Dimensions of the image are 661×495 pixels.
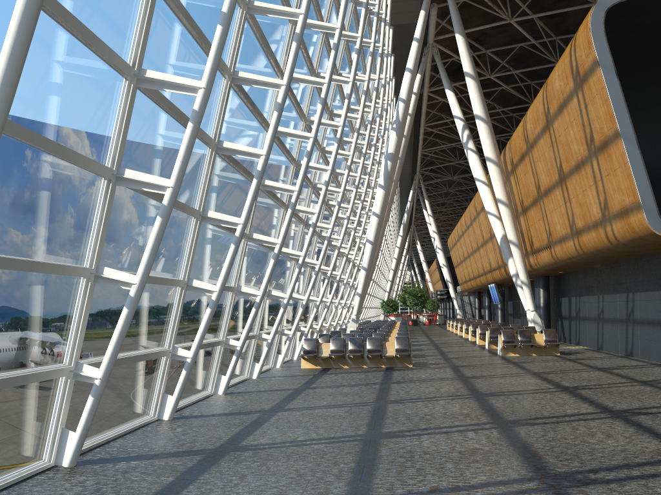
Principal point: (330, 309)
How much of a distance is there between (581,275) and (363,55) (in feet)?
38.9

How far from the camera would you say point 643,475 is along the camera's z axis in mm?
5505

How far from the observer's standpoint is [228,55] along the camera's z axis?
346 inches

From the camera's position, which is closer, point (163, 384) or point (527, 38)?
point (163, 384)

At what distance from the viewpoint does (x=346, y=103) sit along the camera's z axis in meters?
14.1

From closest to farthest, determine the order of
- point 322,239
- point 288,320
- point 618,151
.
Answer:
point 618,151
point 288,320
point 322,239

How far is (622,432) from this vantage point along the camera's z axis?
734 centimetres

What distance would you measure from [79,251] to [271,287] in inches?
352

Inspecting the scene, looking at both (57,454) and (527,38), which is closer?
(57,454)

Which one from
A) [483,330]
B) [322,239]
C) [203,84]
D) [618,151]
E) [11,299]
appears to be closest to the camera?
[11,299]

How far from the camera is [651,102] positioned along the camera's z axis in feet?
57.7

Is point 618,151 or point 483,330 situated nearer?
point 618,151

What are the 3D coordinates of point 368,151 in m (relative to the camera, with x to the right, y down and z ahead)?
(1.68, -6.88, 24.85)

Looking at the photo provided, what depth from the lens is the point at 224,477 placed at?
5.77m

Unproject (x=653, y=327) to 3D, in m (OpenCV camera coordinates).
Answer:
(9.11, 0.52, 16.05)

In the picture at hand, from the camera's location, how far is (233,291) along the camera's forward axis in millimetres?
11539

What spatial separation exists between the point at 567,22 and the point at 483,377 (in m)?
27.9

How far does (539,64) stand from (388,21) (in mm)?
20252

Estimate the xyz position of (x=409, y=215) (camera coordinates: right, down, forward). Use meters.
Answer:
(8.30, -9.84, 59.72)

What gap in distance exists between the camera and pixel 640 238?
1287 cm

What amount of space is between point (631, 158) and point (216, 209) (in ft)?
29.0

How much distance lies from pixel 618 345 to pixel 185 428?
15633mm

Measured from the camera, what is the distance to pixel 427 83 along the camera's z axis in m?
32.4
